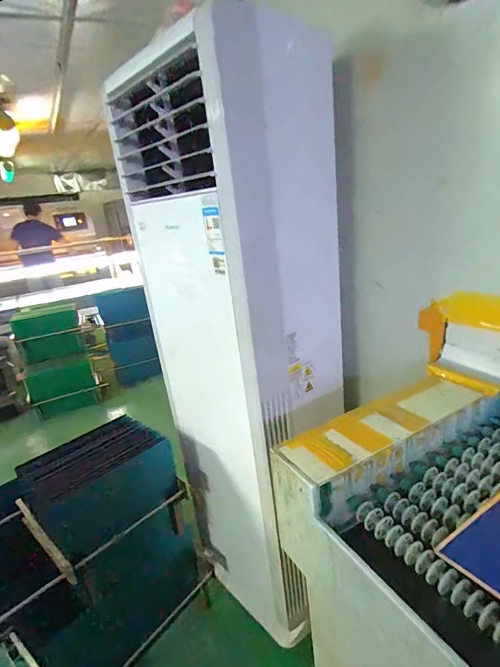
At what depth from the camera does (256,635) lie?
150.2 centimetres

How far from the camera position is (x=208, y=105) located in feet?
2.90

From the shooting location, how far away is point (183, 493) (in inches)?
54.84

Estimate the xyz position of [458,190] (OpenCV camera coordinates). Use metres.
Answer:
(0.619, -0.420, 1.131)

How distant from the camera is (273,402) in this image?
113.6cm

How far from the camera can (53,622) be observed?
147.1 cm

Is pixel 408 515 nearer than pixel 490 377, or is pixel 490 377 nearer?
pixel 408 515

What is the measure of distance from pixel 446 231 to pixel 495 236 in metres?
0.15

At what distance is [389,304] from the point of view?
1.35 metres

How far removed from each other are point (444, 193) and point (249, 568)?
163.4 cm

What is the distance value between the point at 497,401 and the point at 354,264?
2.100 feet

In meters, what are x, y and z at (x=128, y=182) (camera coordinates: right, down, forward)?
(-0.404, -0.504, 1.342)

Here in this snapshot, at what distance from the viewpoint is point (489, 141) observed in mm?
1003

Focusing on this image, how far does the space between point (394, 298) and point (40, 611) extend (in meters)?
1.78

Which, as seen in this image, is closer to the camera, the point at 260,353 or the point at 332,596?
the point at 332,596

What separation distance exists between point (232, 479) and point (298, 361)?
2.728 feet

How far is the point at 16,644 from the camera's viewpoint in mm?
1373

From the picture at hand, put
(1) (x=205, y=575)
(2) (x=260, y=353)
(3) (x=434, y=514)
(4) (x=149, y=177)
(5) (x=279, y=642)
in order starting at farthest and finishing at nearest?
(1) (x=205, y=575)
(5) (x=279, y=642)
(4) (x=149, y=177)
(2) (x=260, y=353)
(3) (x=434, y=514)

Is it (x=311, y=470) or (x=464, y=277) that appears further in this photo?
(x=464, y=277)

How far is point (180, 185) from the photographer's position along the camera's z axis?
1.09 metres

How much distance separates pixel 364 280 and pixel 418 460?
28.18 inches

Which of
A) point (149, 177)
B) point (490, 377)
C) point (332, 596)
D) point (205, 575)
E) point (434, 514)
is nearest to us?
point (434, 514)

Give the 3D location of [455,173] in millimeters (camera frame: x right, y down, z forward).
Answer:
(599, -462, 1113)
